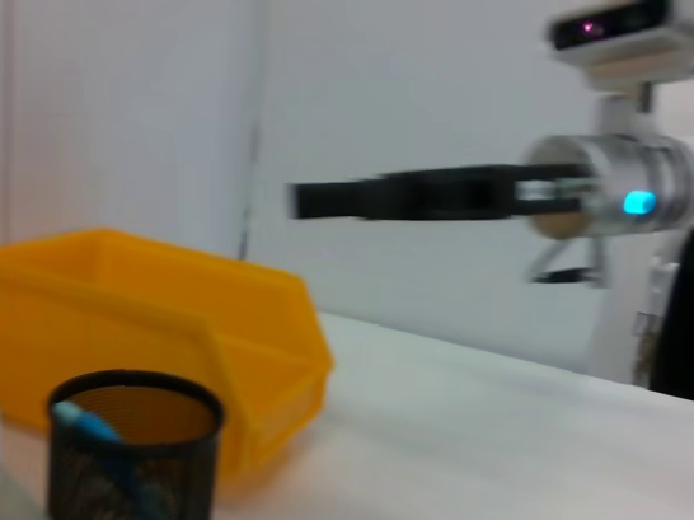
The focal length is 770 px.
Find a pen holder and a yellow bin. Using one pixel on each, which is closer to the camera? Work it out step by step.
Pen holder: at (130, 501), depth ~ 33.8 cm
Yellow bin: at (99, 299), depth ~ 47.5 cm
Comparison: 33.8 < 47.5
Answer: pen holder
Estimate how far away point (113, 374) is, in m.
0.39
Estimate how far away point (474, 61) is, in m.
0.79
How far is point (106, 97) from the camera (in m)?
0.61
